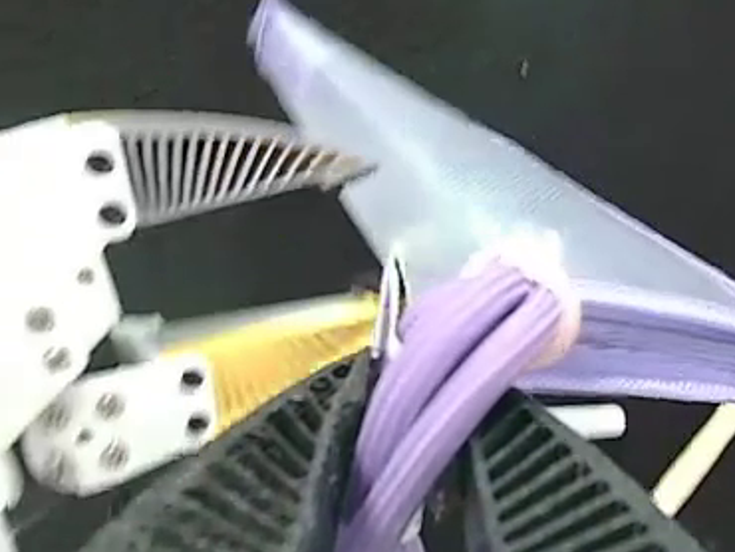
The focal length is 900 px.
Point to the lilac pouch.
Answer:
[491,205]

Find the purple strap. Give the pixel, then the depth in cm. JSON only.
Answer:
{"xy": [398, 551], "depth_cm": 12.8}

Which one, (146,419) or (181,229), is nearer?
(146,419)

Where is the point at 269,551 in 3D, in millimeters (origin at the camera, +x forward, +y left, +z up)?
(95, 10, -28)

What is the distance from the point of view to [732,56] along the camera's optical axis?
42.2 cm

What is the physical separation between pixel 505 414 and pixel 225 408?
0.101 metres

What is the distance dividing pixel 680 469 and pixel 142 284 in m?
0.231

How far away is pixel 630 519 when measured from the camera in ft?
0.308

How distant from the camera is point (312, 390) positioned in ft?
0.403

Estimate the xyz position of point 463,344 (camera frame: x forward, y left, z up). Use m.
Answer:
(0.118, -0.013, -0.009)

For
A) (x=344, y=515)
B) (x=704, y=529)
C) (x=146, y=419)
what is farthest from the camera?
(x=704, y=529)

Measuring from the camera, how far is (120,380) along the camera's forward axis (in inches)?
7.29

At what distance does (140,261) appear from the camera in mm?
386

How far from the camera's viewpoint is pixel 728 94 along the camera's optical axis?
0.415 metres

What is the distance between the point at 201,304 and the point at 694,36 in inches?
10.48

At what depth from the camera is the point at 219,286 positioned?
0.382m

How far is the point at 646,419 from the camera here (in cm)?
36.3

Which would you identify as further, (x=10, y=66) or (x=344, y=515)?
(x=10, y=66)

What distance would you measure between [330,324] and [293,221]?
0.557 ft
